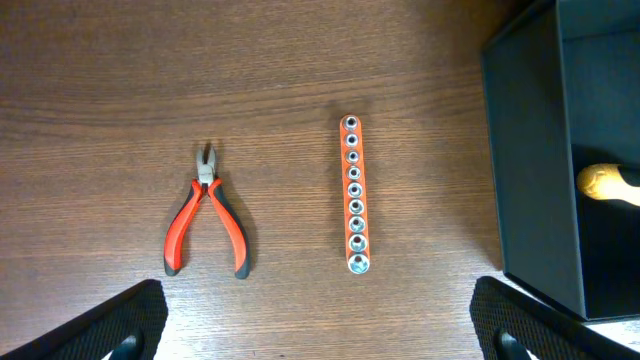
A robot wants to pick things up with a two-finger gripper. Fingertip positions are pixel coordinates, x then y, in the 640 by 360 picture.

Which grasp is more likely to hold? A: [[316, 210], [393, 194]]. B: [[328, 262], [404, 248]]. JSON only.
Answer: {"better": "A", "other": "off_balance"}

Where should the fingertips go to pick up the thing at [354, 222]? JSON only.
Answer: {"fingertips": [[330, 195], [378, 192]]}

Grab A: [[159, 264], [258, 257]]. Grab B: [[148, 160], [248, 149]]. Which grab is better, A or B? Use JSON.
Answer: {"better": "A", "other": "off_balance"}

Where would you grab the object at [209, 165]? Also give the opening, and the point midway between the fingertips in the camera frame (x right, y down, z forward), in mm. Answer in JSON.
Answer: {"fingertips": [[157, 247], [258, 232]], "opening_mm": 87, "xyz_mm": [-94, 49, 268]}

